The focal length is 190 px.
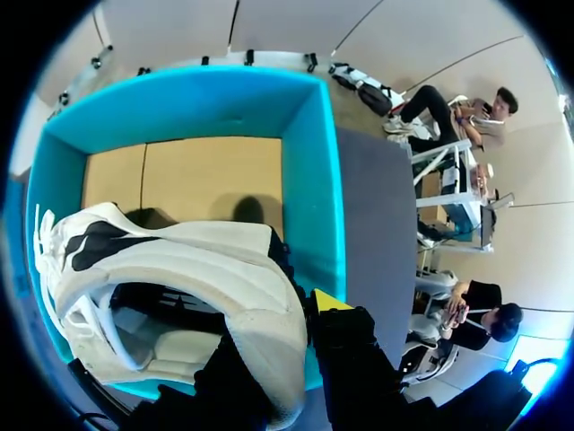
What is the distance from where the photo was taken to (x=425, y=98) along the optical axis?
992mm

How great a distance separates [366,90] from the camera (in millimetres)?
1277

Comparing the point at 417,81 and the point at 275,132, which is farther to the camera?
the point at 417,81

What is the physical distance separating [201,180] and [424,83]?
196.2cm

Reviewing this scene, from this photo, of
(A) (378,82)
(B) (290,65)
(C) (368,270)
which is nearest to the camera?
(C) (368,270)

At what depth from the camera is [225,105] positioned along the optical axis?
166 mm

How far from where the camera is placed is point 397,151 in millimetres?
372

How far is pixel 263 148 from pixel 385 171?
0.25m

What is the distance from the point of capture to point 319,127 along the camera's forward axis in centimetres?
15.3

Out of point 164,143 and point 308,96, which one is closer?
point 308,96

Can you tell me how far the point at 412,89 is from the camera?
1.24 meters

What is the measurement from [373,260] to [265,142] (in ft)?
0.91

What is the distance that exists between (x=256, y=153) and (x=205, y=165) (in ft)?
0.24

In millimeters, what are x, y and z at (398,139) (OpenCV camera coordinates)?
(842, -688, 1337)

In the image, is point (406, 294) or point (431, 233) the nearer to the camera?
point (406, 294)

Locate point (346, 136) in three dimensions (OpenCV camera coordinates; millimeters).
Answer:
(90, -161, 325)

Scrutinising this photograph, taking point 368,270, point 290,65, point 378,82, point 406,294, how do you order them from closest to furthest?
point 368,270 → point 406,294 → point 290,65 → point 378,82

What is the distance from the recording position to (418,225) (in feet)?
3.70

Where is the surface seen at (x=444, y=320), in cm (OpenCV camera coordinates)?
(67.0, 45.8, 58.8)

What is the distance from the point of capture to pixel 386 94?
1392 mm

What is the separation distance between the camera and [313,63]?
3.631 feet

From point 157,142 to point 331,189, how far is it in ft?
0.84

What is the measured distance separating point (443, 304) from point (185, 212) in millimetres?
1326
